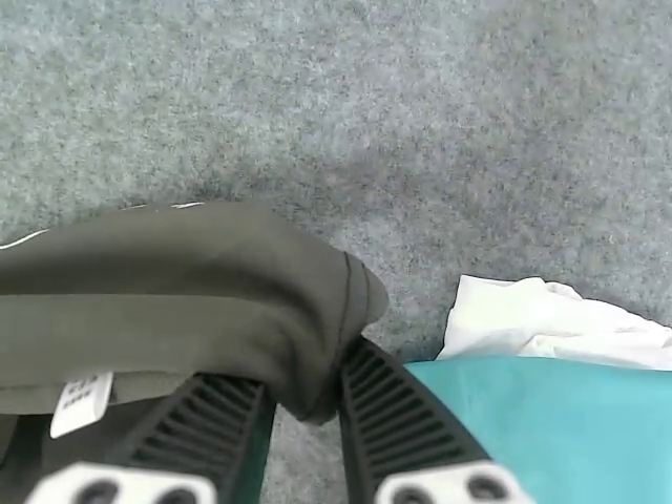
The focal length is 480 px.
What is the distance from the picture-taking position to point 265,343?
4.20 inches

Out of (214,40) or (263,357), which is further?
(214,40)

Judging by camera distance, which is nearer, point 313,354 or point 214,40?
point 313,354

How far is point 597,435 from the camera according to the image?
0.744 ft

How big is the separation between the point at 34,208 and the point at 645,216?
312 mm

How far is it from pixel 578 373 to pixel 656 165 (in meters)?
0.124

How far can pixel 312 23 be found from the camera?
0.764ft

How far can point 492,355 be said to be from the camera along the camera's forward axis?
0.236m

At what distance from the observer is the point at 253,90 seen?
0.231 m

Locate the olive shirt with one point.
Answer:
[189, 305]

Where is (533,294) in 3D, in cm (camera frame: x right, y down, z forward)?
(10.4, 2.4, 24.7)

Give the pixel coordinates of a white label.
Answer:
(80, 405)

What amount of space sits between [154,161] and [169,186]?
13 mm

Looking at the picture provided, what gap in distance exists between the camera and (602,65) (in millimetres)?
254

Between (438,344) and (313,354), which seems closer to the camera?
(313,354)

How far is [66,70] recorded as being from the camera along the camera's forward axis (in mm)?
222

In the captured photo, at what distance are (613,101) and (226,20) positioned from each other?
0.673ft

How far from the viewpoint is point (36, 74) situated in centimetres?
22.0

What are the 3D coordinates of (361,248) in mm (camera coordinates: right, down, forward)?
(15, 0, 241)
